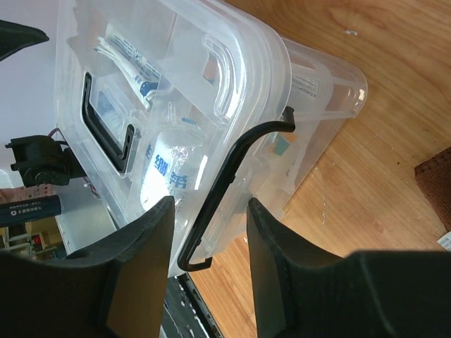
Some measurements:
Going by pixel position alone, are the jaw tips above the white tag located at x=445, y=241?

Yes.

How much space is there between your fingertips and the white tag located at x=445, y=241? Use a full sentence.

The white tag located at x=445, y=241 lies roughly 15.0 centimeters from the fingertips.

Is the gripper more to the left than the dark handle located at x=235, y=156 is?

yes

